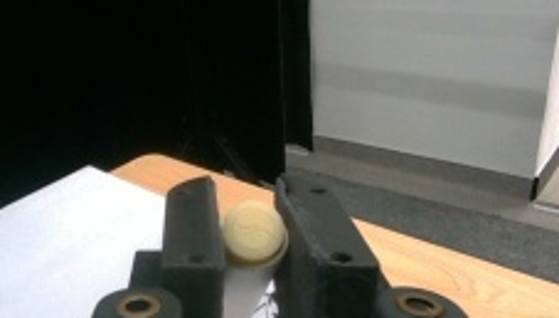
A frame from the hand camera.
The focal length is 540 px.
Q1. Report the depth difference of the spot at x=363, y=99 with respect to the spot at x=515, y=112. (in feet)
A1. 1 foot, approximately.

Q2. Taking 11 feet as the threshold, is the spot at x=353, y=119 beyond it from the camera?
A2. no

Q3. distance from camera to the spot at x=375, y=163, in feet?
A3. The camera is 7 feet from the spot at x=375, y=163.

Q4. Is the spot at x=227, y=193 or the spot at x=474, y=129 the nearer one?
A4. That would be the spot at x=227, y=193.

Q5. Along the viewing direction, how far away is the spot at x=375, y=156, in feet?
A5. I'd say 7 feet.

